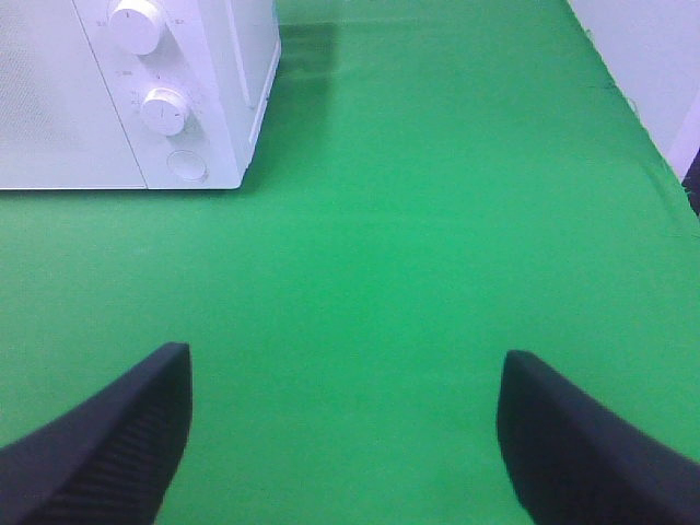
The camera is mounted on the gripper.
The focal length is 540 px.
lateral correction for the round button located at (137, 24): left by 14.9 centimetres
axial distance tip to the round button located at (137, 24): 33.7 centimetres
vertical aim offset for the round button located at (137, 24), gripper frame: up by 7.7 centimetres
